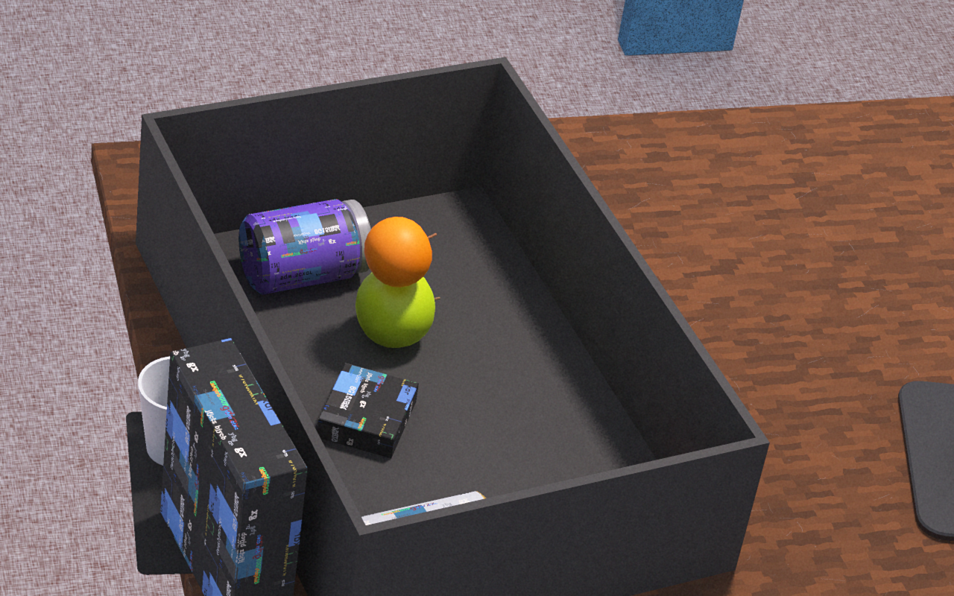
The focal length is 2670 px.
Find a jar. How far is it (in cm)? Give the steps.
Pixel: (303, 245)
Edges: (241, 257), (367, 234)
Size in pixels = sqrt((367 - 241)^2 + (257 - 234)^2) = 128 px
Actual size: about 13.1 cm
Distance from the camera = focal length * actual size / size in pixels = 2670 * 13.1 / 128 = 273.3 cm
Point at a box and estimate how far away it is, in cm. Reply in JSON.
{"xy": [229, 476], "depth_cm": 228.0}
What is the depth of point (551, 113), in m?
4.564
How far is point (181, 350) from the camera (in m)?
2.362
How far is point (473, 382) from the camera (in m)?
2.675
